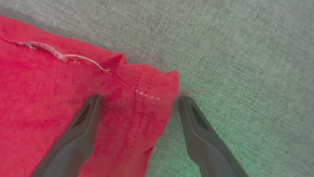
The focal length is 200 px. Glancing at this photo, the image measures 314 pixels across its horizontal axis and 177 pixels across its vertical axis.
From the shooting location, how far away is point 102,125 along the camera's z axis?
10.3cm

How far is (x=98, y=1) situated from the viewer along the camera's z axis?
3.74 inches

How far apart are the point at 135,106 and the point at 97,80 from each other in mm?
24

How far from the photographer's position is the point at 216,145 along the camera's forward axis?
8.1 cm

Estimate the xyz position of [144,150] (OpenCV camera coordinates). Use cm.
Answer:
(-0.7, 3.2, 10.6)

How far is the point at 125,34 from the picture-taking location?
0.323 ft

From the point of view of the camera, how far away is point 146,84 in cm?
9.7

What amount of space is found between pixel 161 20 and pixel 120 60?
2.9 centimetres

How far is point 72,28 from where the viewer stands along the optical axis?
9.5cm

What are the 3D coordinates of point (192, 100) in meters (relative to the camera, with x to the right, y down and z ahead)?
(0.017, 0.006, 0.104)

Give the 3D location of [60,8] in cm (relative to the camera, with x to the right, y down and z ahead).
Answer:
(-4.9, -4.0, 9.3)

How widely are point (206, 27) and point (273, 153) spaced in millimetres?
76

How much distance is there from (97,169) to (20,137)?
0.139 ft

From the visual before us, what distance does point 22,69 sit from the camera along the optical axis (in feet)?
0.310

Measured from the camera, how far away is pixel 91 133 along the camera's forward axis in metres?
0.084

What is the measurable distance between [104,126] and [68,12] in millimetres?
61

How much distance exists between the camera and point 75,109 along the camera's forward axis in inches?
3.93
